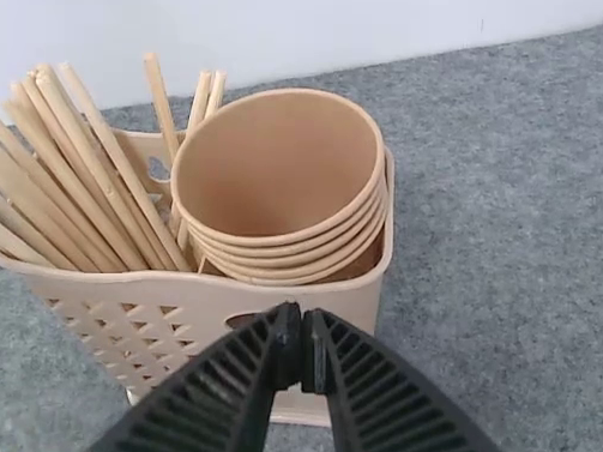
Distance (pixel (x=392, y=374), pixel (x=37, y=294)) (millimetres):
153
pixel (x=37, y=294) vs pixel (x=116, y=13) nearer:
pixel (x=37, y=294)
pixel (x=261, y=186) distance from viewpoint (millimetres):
228
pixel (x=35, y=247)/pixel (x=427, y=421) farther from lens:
pixel (x=35, y=247)
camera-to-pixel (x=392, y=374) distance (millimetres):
101
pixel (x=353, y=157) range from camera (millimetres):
206
